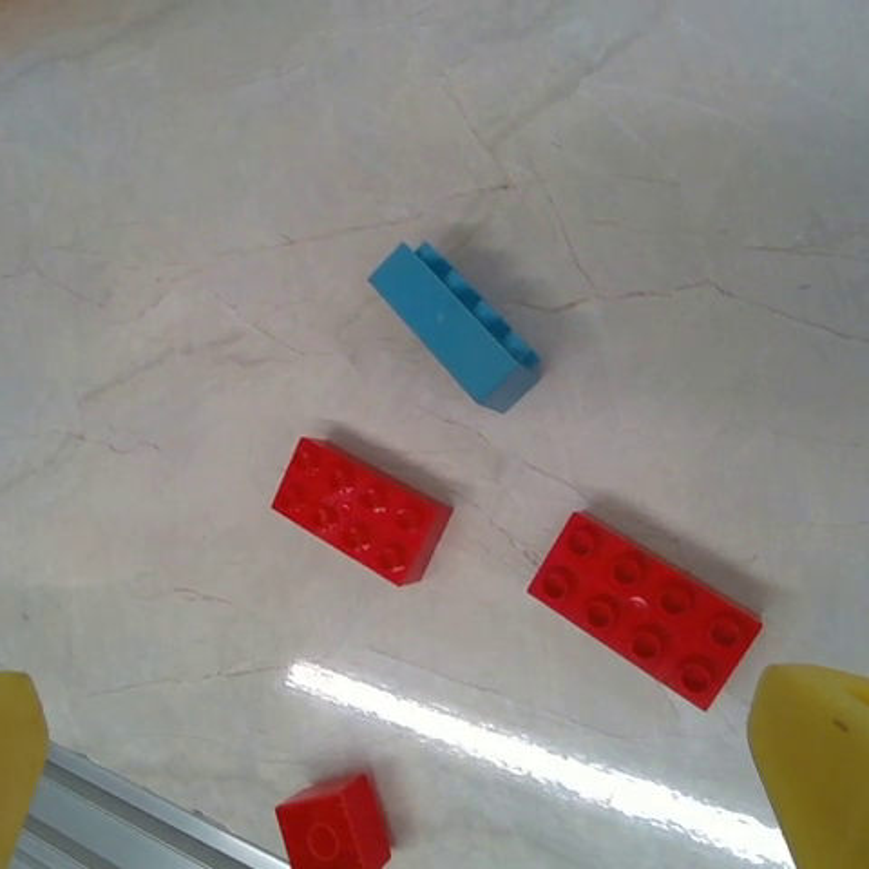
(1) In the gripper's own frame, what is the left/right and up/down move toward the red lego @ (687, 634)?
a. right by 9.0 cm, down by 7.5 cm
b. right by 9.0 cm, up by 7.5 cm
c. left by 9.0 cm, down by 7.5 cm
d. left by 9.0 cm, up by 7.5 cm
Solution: a.
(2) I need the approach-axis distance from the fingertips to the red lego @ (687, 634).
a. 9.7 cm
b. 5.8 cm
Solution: a.
